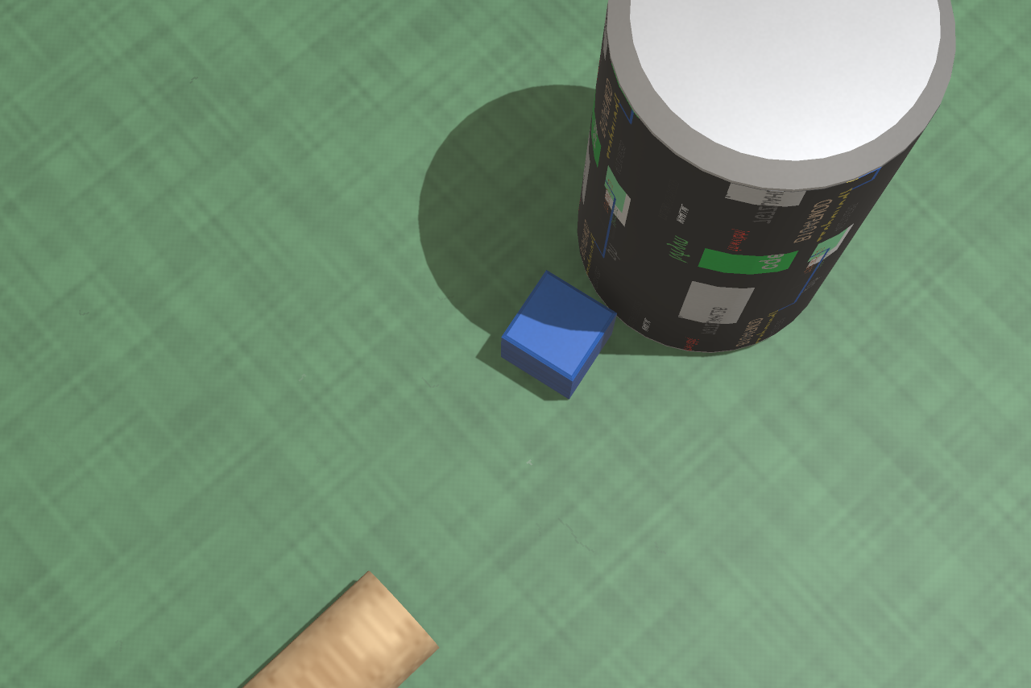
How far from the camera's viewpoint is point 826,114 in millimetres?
279

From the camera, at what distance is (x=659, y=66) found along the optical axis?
0.924ft

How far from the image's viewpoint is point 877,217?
1.326ft

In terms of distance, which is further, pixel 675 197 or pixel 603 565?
pixel 603 565

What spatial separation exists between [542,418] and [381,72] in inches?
4.14

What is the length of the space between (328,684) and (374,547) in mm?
44

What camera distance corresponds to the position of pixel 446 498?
383mm

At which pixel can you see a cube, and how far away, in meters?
(557, 334), 0.373 meters

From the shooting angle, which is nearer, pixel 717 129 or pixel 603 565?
pixel 717 129

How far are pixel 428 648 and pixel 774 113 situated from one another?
0.151 meters

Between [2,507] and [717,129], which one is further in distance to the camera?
[2,507]

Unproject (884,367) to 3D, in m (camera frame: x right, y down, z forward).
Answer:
(0.095, 0.006, 0.393)

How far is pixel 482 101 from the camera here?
41.2 centimetres

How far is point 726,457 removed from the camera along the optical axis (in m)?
0.386

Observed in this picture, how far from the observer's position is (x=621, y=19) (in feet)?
0.938

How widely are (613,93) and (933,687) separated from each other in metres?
0.174

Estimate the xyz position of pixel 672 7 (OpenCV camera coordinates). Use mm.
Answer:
(29, -63, 285)

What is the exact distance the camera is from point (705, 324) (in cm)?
36.5
